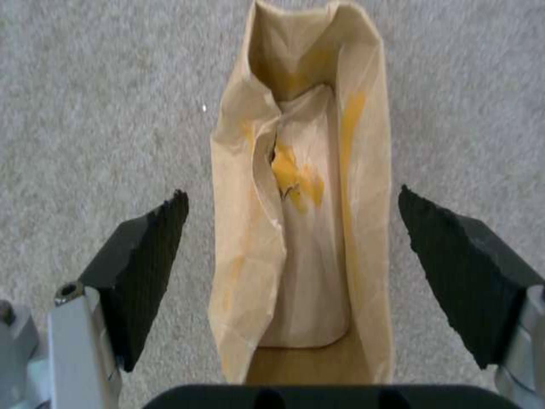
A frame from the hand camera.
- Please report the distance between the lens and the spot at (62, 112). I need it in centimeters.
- 22.3 cm, roughly.
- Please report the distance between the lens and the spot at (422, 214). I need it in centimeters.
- 11.0 cm, roughly.
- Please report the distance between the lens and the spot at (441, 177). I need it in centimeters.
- 17.3 cm, roughly.
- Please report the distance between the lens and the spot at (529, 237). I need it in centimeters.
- 16.2 cm, roughly.
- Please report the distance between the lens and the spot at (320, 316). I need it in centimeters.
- 17.3 cm, roughly.
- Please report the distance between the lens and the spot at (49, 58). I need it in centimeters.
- 23.1 cm, roughly.
